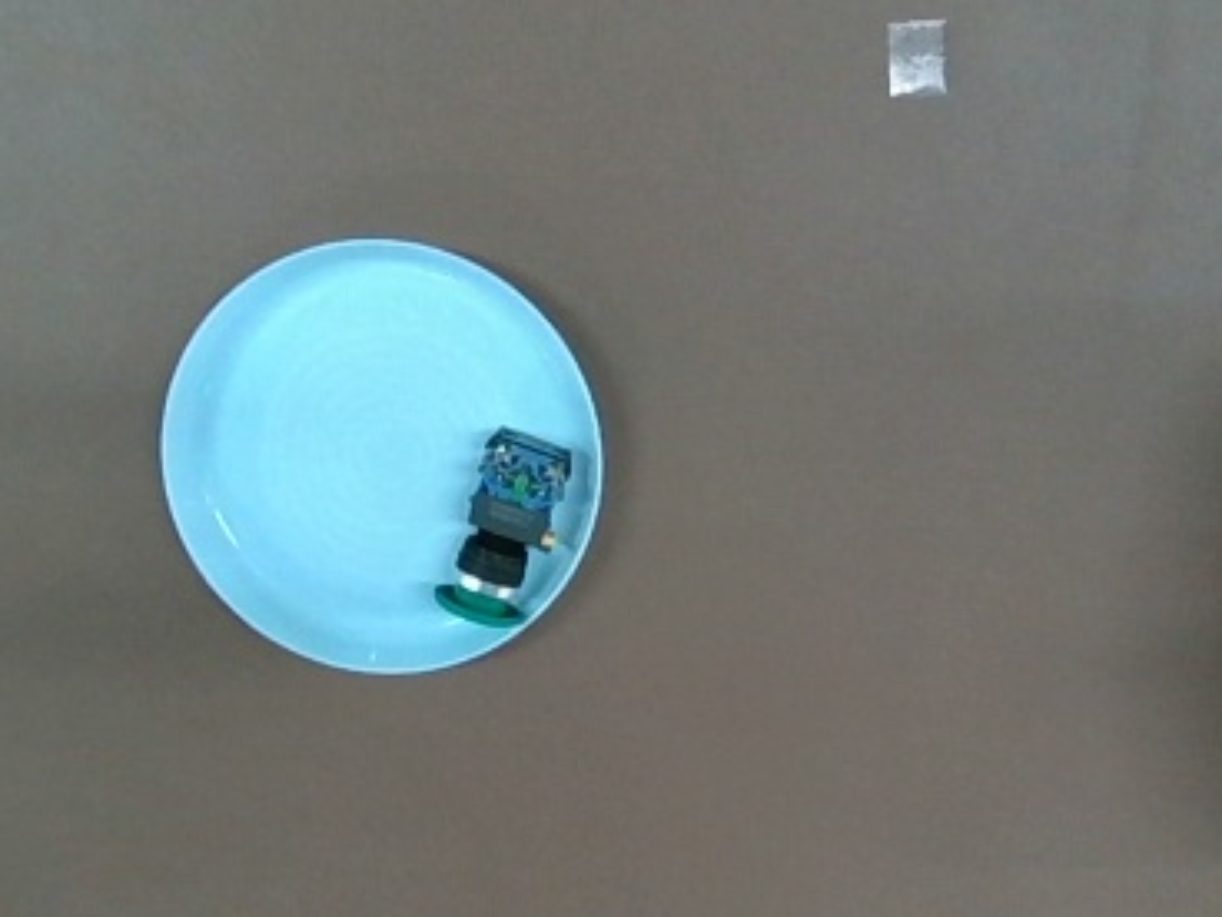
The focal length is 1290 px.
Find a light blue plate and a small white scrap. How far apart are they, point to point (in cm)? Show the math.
Light blue plate: pixel (347, 383), depth ≈ 54.5 cm
Small white scrap: pixel (914, 38), depth ≈ 51.7 cm
Offset in the image plane ≈ 27.2 cm
Depth offset = 54.5 − 51.7 = 2.8 cm
Distance = √(offset in the image plane² + depth offset²) = √(27.2² + 2.8²) = 27.3 cm
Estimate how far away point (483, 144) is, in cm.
52.8
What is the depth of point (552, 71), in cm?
52.1
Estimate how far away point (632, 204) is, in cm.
53.2
